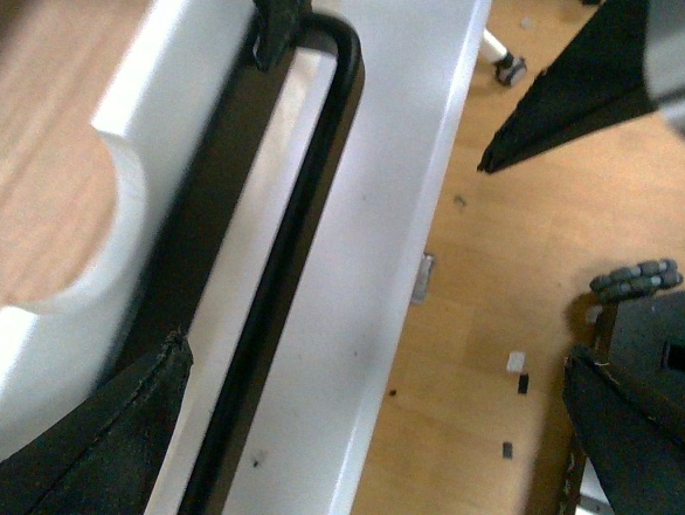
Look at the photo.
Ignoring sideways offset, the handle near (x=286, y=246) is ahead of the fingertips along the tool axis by 3 cm.
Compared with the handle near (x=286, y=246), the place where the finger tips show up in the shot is lower.
